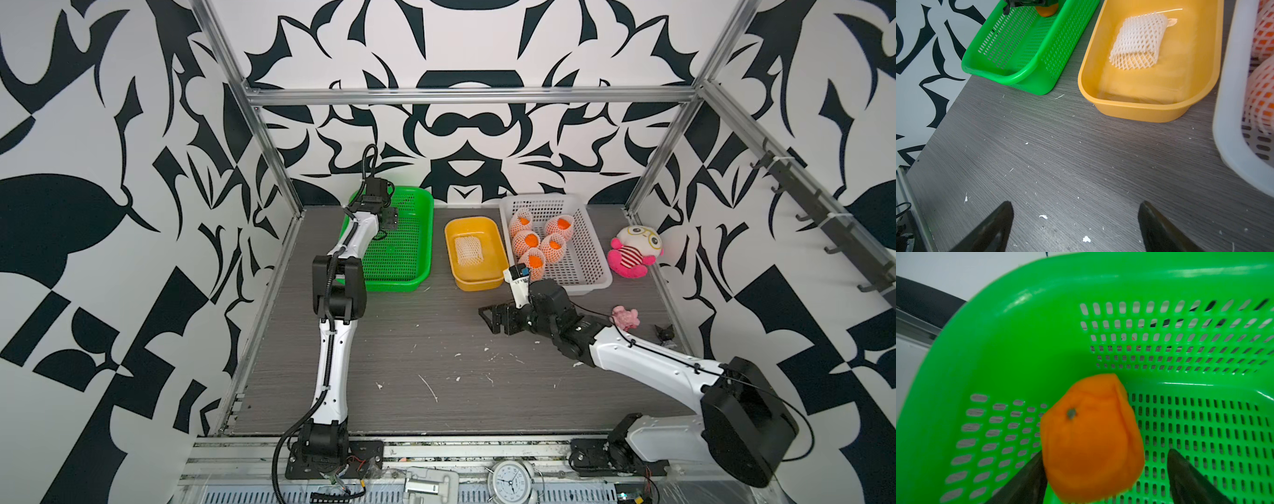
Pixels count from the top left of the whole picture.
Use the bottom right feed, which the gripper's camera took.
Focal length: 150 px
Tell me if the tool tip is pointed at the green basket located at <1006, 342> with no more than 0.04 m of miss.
no
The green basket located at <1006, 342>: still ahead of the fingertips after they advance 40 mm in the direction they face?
no
